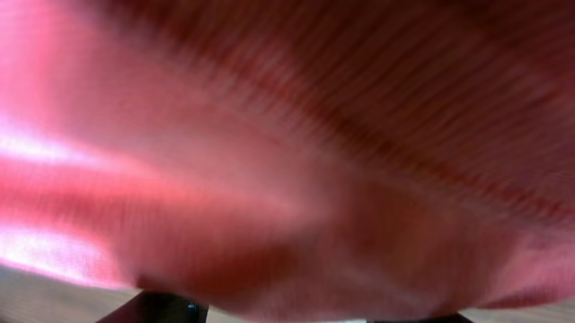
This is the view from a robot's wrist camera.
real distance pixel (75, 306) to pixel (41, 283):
3.1 cm
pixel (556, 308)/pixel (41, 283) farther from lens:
pixel (41, 283)
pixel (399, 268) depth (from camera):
8.3 cm
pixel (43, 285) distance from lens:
21.7 cm
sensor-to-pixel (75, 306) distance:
21.7 cm
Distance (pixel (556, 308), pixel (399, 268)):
6.5 cm
